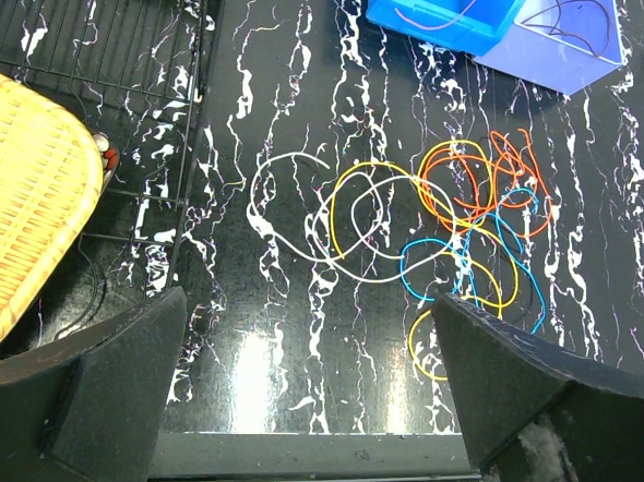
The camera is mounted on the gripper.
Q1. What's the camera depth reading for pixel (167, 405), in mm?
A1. The photo places pixel (167, 405) at a depth of 324 millimetres.

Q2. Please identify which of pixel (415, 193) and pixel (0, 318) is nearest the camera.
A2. Comparing pixel (415, 193) and pixel (0, 318), the smaller distance from the camera belongs to pixel (0, 318).

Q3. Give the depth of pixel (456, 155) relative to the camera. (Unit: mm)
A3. From the lens, pixel (456, 155) is about 483 millimetres away.

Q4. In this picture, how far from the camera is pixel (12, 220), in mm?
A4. In camera coordinates, pixel (12, 220) has a depth of 271 millimetres.

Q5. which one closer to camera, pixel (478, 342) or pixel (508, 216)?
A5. Out of pixel (478, 342) and pixel (508, 216), closest to the camera is pixel (478, 342).

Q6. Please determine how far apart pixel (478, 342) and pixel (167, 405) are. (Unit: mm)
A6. Pixel (478, 342) and pixel (167, 405) are 283 millimetres apart.

